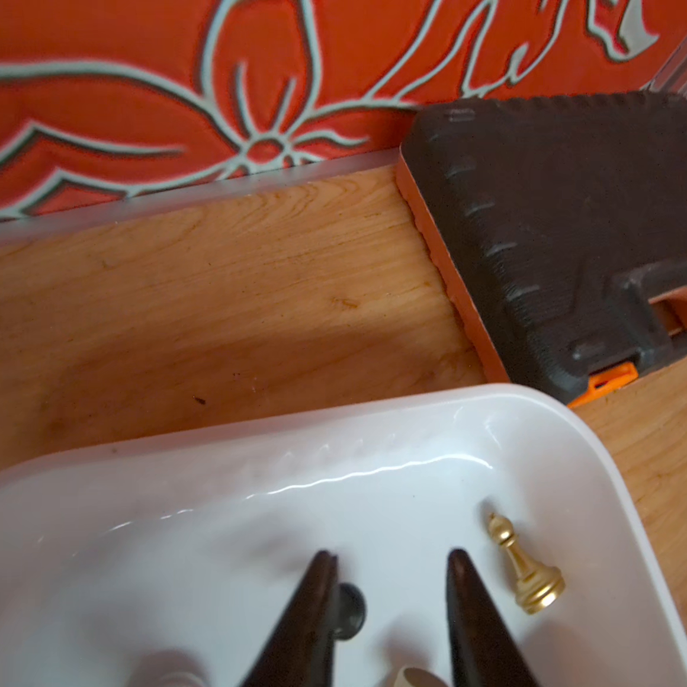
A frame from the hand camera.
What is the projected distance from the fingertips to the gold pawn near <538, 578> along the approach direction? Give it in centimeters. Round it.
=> 5 centimeters from the fingertips.
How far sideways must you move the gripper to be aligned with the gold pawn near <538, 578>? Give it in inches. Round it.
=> About 3 inches right, I think.
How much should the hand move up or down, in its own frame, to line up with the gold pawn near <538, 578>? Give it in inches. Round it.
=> You'd move 3 inches down.
